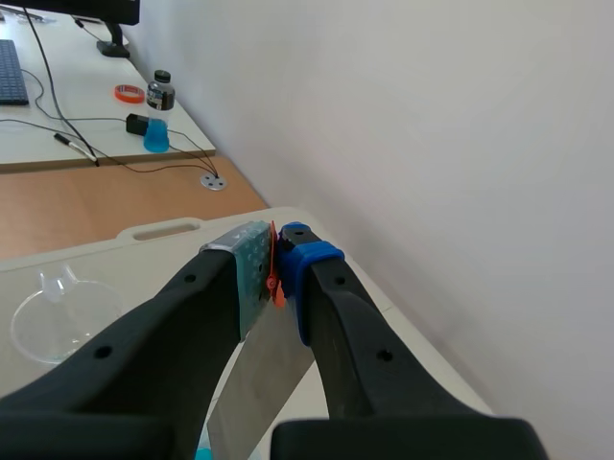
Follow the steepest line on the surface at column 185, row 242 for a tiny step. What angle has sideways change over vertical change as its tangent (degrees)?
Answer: 90 deg
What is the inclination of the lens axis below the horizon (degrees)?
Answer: 38 deg
